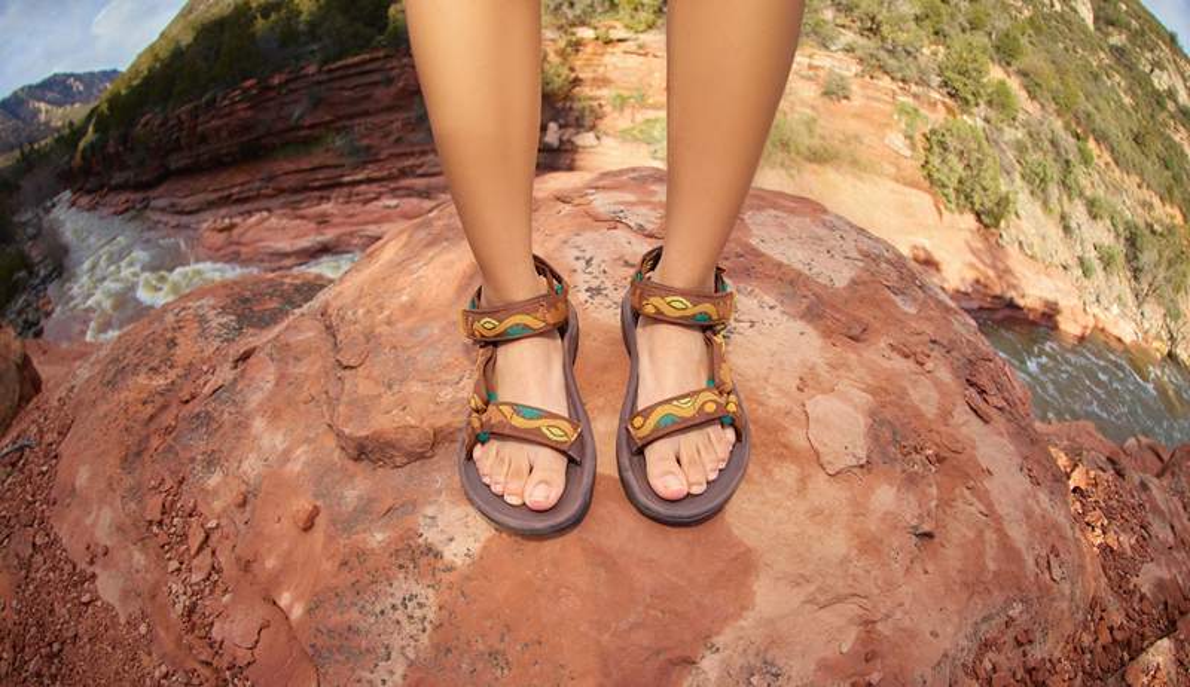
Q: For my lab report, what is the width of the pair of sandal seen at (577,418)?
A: 213 mm
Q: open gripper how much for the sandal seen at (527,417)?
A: 85 mm
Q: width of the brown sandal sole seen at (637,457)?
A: 104 mm
